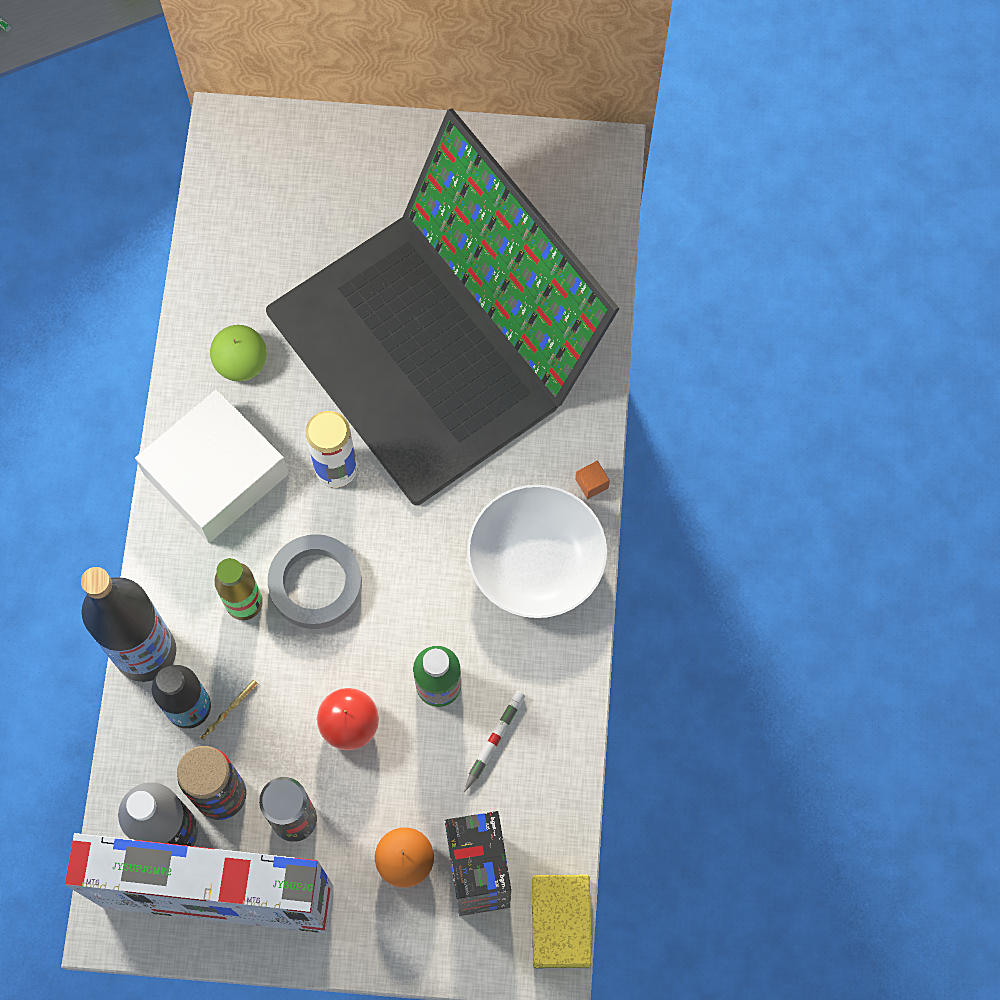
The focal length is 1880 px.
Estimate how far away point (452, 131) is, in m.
2.298
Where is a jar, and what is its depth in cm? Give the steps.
Location: (211, 782)
Edges: (188, 798), (233, 767)
Size in the image = sqrt((233 - 188)**2 + (798 - 767)**2) = 55 px
Physical size ~ 5.9 cm
Distance = focal length * physical size / size in the image = 1880 * 5.9 / 55 = 201.7 cm
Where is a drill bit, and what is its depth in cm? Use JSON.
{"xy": [231, 707], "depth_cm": 224.5}
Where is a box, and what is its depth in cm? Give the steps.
Location: (478, 863)
Edges: (452, 867), (505, 859)
Size in the image = sqrt((505 - 452)**2 + (867 - 859)**2) = 54 px
Physical size ~ 5.8 cm
Distance = focal length * physical size / size in the image = 1880 * 5.8 / 54 = 201.9 cm
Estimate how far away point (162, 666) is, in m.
2.238
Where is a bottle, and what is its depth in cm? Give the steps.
Location: (126, 625)
Edges: (97, 642), (150, 600)
Size in the image = sqrt((150 - 97)**2 + (642 - 600)**2) = 68 px
Physical size ~ 7.4 cm
Distance = focal length * physical size / size in the image = 1880 * 7.4 / 68 = 204.6 cm
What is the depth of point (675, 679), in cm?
313.8
